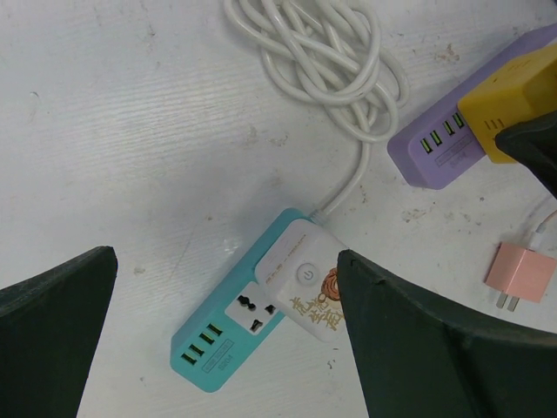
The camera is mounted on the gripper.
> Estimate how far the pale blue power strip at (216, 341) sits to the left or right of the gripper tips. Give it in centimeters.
left by 1.2 centimeters
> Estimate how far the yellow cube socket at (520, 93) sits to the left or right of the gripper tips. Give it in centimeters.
right by 17.9 centimeters
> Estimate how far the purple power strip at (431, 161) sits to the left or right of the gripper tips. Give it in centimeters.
right by 15.2 centimeters
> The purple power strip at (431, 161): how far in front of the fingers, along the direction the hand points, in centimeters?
13.4 centimeters
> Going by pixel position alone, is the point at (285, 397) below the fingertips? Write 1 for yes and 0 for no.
1
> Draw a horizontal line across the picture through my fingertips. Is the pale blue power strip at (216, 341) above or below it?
below
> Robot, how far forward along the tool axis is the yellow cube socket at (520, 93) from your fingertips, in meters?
0.124 meters
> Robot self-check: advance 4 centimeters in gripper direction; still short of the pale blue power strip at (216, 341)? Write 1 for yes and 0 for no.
0
